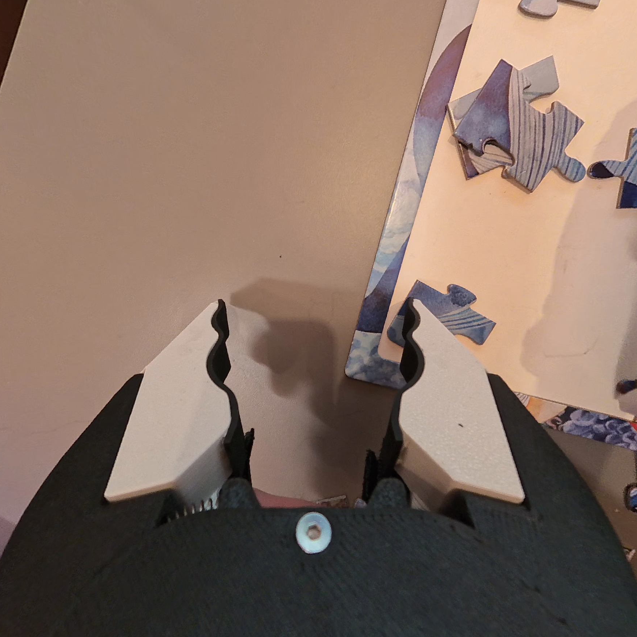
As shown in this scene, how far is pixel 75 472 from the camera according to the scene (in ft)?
0.198

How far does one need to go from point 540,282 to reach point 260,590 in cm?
17.0

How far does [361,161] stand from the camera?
0.145m

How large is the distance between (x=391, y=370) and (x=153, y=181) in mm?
157

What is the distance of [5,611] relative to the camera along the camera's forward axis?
0.137 ft

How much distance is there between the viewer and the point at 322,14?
0.451ft

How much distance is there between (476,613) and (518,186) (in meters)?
0.164

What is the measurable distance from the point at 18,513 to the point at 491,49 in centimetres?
36.9

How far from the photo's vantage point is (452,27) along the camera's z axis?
0.445 feet

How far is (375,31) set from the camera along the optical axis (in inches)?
5.41

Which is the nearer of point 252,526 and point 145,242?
point 252,526

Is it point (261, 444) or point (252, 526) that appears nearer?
point (252, 526)

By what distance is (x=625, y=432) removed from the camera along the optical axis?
6.12 inches

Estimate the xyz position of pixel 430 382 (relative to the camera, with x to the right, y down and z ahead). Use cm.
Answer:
(3.2, 1.9, 8.4)

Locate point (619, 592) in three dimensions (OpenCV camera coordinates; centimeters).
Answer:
(4.7, 4.3, 4.4)

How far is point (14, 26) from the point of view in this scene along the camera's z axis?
0.146 metres

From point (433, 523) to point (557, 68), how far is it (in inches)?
7.48

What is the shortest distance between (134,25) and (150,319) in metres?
0.139

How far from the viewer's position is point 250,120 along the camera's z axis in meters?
0.145

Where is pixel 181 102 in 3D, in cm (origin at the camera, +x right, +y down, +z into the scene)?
(-6.6, -10.4, 14.5)

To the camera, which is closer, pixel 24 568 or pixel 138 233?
pixel 24 568
